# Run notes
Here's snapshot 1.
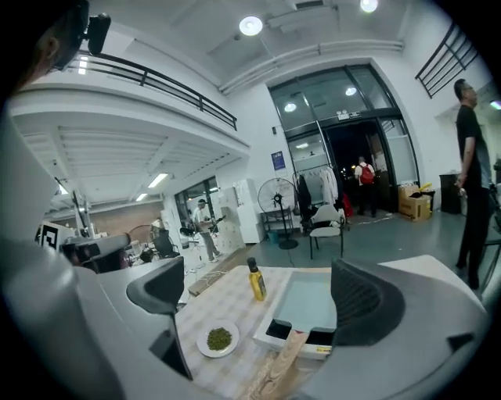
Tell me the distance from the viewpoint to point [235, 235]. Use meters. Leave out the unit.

3.43

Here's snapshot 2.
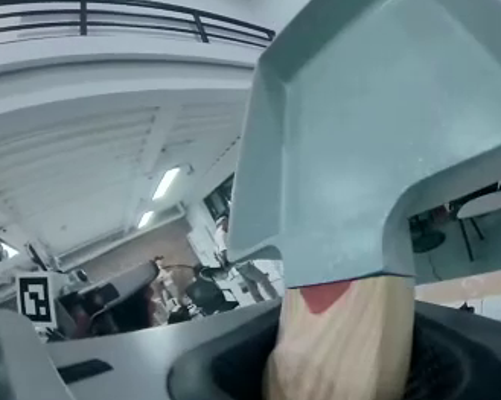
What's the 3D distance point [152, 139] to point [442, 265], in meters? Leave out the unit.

3.52

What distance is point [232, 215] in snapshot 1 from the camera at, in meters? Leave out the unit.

3.37

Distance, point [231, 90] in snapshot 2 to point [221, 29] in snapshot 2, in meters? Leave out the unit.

1.25

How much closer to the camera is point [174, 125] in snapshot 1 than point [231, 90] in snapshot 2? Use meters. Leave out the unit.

0.98

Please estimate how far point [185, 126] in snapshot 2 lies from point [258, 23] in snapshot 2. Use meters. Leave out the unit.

2.21

